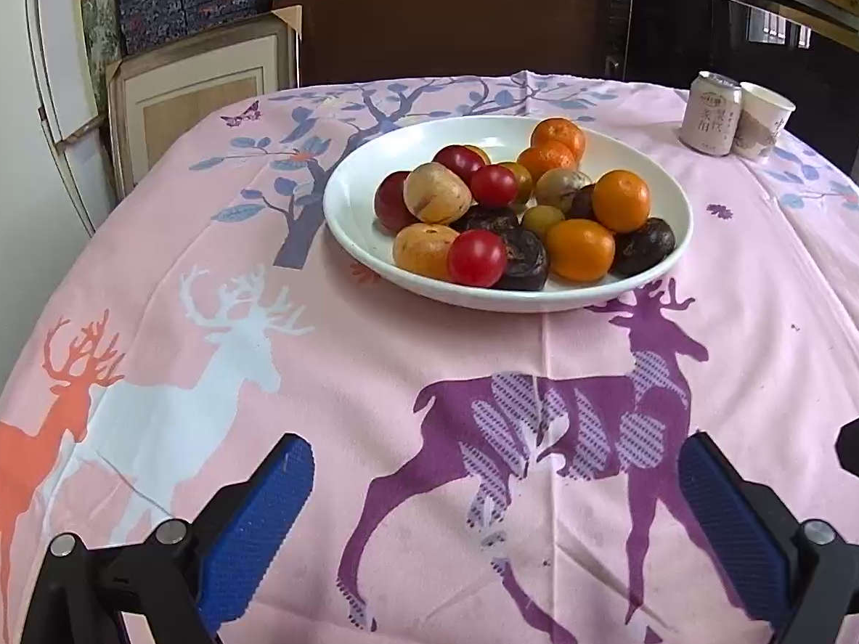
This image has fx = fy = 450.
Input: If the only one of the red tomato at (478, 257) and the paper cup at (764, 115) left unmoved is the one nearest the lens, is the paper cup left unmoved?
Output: no
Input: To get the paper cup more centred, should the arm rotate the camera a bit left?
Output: no
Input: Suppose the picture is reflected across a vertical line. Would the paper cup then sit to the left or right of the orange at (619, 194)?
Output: left
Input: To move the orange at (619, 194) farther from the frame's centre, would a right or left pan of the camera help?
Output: left
